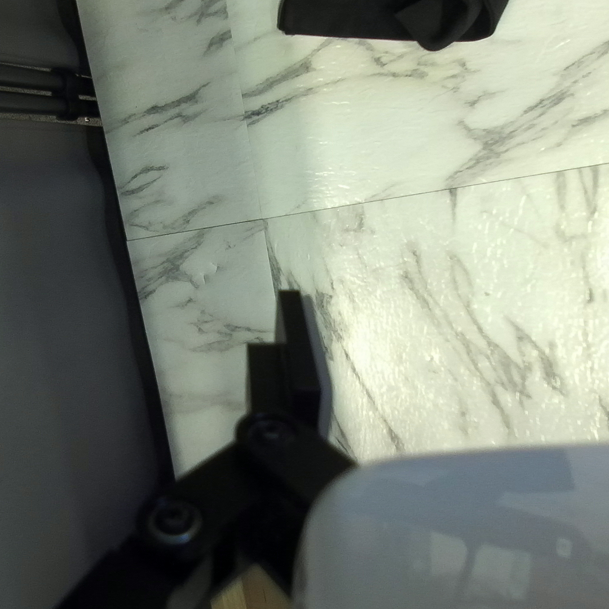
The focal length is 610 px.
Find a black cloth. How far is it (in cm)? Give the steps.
Position in the image: (401, 24)
Endpoints: (278, 25), (496, 25)
Apparent span = 496 − 278 = 218 px
Actual span ≈ 18.1 cm
Distance from the camera = focal length × actual span / apparent span = 610 × 18.1 / 218 = 50.6 cm
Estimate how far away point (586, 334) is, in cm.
53.1
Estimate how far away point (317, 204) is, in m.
0.58
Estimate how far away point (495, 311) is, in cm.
55.2
